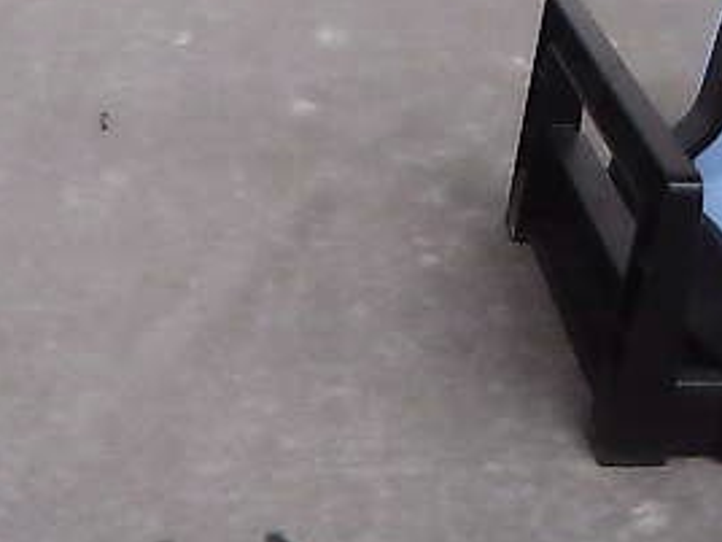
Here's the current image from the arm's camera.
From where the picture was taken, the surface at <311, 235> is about 401 mm away.
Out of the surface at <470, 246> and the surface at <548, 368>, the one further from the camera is the surface at <470, 246>.
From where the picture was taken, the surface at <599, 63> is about 331 mm away.
